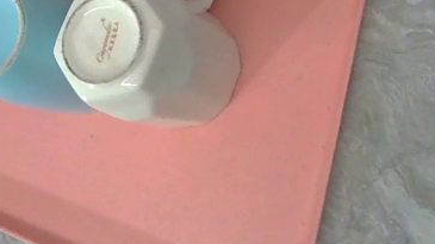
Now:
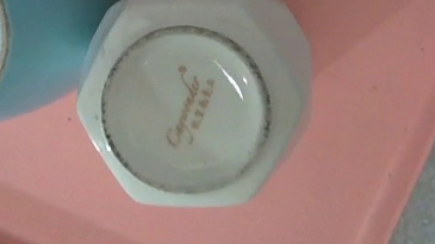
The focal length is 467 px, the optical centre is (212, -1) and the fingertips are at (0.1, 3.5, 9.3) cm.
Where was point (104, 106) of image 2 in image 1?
[63, 43]
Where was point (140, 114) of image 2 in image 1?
[82, 47]
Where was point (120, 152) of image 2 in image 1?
[72, 67]
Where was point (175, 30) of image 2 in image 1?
out of view
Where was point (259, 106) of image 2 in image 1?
[138, 28]
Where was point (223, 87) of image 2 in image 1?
[122, 24]
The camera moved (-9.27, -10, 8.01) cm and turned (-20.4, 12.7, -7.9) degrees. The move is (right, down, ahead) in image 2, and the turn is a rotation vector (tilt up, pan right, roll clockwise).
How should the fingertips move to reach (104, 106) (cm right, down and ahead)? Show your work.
Same point in image 1: (63, 43)
Lens distortion: small
With the camera's turn undone = (63, 43) rotated by (20.4, -12.7, 7.9) degrees = (-65, -164)
Parallax in y = -164 - 106 = -270 px
Pixels from centre = -164 - (-1) = -163 px
Depth = (focal length × move down - pixels from centre × move ahead) / parallax = (467 × (-10) - (-163) × 8.01) / (-270) = (-4670 - (-1305.63)) / (-270) = -3364.37 / (-270) = 12.5 cm
Right of the camera = (x - centre x) × depth / focal length = (104 - 212) × 12.5 / 467 = -2.9 cm
Down from the camera = (y - centre y) × depth / focal length = (106 - (-1)) × 12.5 / 467 = 2.9 cm
Offset = (right, down, depth) - fingertips = (-2.9, 2.9, 12.5) - (0.1, 3.5, 9.3) = (-3.0, -0.6, 3.2) cm
Would closing now pinch that exact spot? no
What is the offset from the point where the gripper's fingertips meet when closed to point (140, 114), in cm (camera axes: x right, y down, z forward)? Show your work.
Same point in image 1: (82, 47)
Lens distortion: small
With the camera's turn undone = (82, 47) rotated by (20.4, -12.7, 7.9) degrees = (-41, -155)
Parallax in y = -155 - 114 = -269 px
Pixels from centre = -155 - (-1) = -154 px
Depth = (focal length × move down - pixels from centre × move ahead) / parallax = (467 × (-10) - (-154) × 8.01) / (-269) = (-4670 - (-1233.54)) / (-269) = -3436.46 / (-269) = 12.8 cm
Right of the camera = (x - centre x) × depth / focal length = (140 - 212) × 12.8 / 467 = -2.0 cm
Down from the camera = (y - centre y) × depth / focal length = (114 - (-1)) × 12.8 / 467 = 3.2 cm
Offset = (right, down, depth) - fingertips = (-2.0, 3.2, 12.8) - (0.1, 3.5, 9.3) = (-2.1, -0.3, 3.5) cm
Would closing now pinch that exact spot? no
